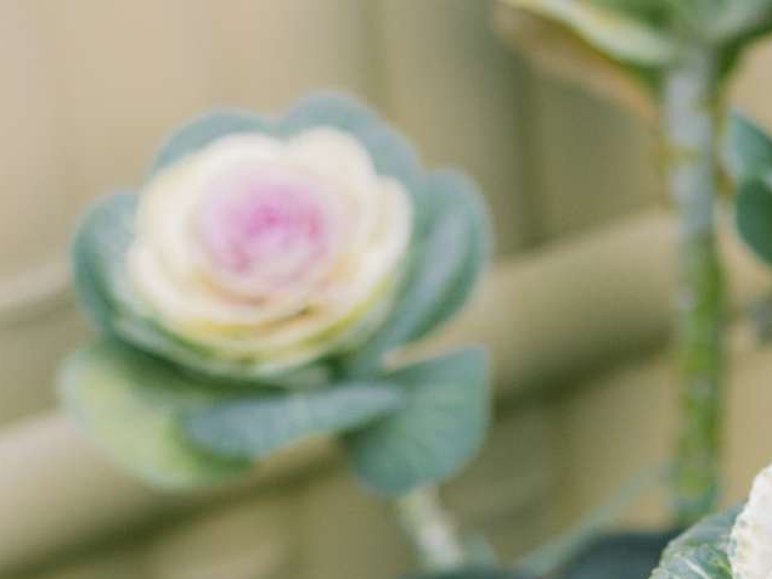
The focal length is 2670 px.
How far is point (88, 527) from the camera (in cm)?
81.2
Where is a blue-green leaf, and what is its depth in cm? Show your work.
Position in the image: (427, 423)
Opposite edges: (368, 488), (486, 358)
Apparent size = sqrt((486 - 368)^2 + (488 - 358)^2) = 176 px
Real size: about 4.6 cm
Distance from the camera = focal length * real size / apparent size = 2670 * 4.6 / 176 = 69.8 cm
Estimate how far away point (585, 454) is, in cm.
95.3
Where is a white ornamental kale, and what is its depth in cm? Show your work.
Position in the image: (281, 303)
Opposite edges: (62, 365), (485, 263)
Apparent size = sqrt((485 - 62)^2 + (365 - 263)^2) = 435 px
Real size: about 11.2 cm
Distance from the camera = focal length * real size / apparent size = 2670 * 11.2 / 435 = 68.7 cm
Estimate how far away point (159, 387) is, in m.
0.70
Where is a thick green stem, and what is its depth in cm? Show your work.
Position in the image: (697, 277)
Opposite edges: (693, 51), (697, 518)
Apparent size = sqrt((697 - 693)^2 + (518 - 51)^2) = 467 px
Real size: about 13.7 cm
Distance from the camera = focal length * real size / apparent size = 2670 * 13.7 / 467 = 78.3 cm
